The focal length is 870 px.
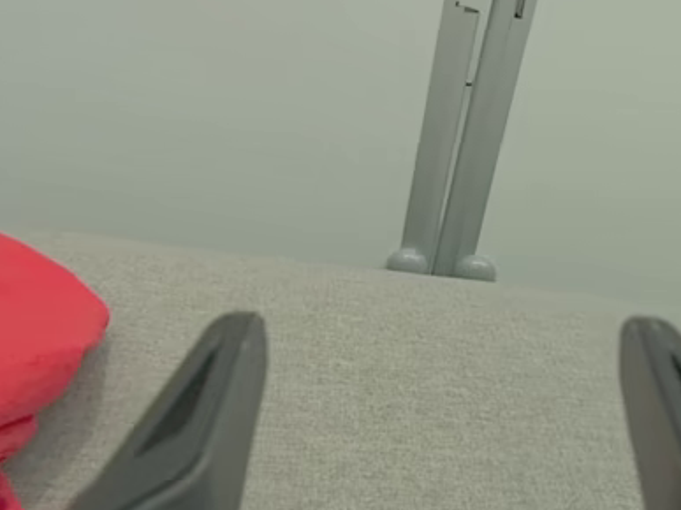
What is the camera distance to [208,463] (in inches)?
3.25

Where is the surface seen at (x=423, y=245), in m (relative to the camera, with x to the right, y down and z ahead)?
(0.081, -0.009, 0.821)

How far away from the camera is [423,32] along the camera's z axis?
73.4cm

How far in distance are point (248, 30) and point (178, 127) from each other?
0.343ft

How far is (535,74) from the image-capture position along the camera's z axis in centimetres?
75.2

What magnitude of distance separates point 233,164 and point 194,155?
0.034 m

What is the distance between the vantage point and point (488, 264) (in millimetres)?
830

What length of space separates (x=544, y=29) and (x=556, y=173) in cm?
13.3

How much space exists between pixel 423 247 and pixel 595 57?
23.2 cm

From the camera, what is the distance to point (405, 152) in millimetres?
777

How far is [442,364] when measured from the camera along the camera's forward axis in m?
0.389

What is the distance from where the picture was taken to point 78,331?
1.044 ft

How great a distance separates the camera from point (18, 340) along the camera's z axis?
0.291m

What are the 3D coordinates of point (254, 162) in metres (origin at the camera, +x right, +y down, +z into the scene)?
(-0.074, -0.082, 0.778)

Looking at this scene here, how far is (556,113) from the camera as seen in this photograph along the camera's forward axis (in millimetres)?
768

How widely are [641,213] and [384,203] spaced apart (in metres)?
0.249

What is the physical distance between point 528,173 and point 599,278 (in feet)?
0.450

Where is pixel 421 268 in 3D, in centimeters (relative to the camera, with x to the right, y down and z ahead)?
(7.9, 1.3, 82.3)
